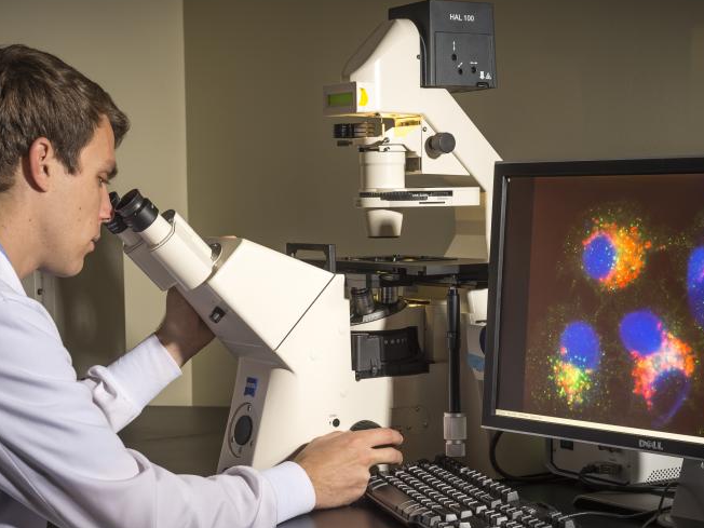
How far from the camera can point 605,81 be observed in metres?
2.23

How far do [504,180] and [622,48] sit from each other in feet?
2.85

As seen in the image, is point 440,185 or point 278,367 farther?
point 440,185

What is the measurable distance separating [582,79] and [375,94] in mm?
727

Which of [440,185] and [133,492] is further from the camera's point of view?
[440,185]

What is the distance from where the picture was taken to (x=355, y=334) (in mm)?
1652

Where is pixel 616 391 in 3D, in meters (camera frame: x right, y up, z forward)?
(0.34, -0.16, 1.37)

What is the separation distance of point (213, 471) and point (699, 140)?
114 cm

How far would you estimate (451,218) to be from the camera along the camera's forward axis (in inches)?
99.7

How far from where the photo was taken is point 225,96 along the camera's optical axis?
10.2ft

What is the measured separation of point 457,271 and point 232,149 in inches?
60.4

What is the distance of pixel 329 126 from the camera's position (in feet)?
9.25

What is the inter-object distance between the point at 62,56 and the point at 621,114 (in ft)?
5.21

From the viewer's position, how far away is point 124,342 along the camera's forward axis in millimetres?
2781

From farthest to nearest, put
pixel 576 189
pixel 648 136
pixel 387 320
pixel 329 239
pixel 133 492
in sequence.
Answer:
pixel 329 239, pixel 648 136, pixel 387 320, pixel 576 189, pixel 133 492

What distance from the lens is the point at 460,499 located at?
138 cm

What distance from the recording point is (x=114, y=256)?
9.03ft

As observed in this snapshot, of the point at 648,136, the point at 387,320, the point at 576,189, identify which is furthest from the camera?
the point at 648,136

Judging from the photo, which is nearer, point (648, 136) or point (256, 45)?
point (648, 136)

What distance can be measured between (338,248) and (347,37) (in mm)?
555

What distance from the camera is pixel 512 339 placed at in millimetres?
1474

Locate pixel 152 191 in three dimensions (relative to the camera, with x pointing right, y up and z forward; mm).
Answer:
(-604, 219, 3190)

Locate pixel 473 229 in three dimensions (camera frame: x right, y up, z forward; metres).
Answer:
(0.22, 0.06, 1.93)
